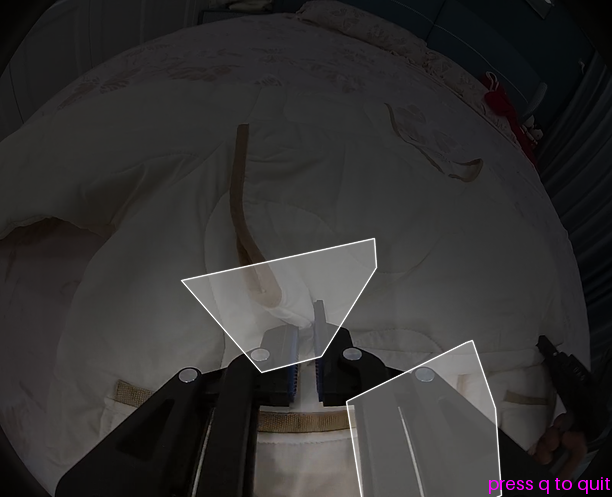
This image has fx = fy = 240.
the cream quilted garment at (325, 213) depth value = 14.5 cm
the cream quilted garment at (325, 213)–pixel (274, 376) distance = 10.1 cm
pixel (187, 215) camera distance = 11.7 cm
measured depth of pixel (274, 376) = 7.0 cm
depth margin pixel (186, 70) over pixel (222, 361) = 14.9 cm
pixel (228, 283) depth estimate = 11.2 cm
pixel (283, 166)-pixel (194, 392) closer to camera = pixel (194, 392)
